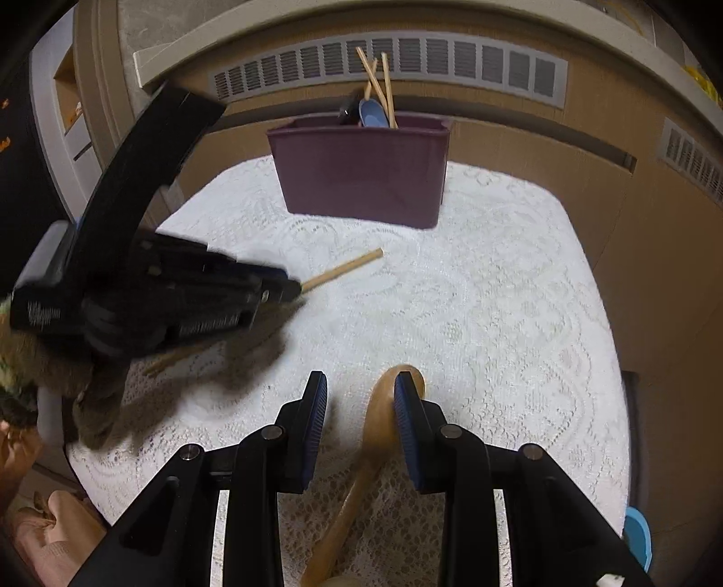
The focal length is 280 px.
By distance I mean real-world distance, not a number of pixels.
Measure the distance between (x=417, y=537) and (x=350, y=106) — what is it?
0.36 meters

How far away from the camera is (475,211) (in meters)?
0.29

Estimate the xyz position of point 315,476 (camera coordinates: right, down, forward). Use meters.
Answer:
(-0.024, 0.093, 0.131)

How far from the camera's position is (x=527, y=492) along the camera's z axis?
0.05 metres

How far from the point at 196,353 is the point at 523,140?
0.47m

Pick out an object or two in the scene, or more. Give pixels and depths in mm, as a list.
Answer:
- spoon (384, 420): 126 mm
- bench (497, 316): 194 mm

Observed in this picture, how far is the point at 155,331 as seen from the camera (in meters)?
0.08

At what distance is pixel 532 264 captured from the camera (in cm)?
22.8

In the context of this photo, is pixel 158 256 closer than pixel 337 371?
Yes

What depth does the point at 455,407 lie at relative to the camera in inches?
6.00

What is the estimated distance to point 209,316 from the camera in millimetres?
109

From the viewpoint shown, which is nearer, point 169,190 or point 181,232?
point 181,232

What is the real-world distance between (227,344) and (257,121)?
0.43 m

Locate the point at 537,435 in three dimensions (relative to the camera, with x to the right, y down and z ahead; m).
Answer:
(0.108, 0.079, 0.131)

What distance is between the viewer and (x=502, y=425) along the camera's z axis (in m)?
0.14

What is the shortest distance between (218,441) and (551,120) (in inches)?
19.97

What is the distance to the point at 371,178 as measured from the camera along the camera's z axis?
0.804 ft
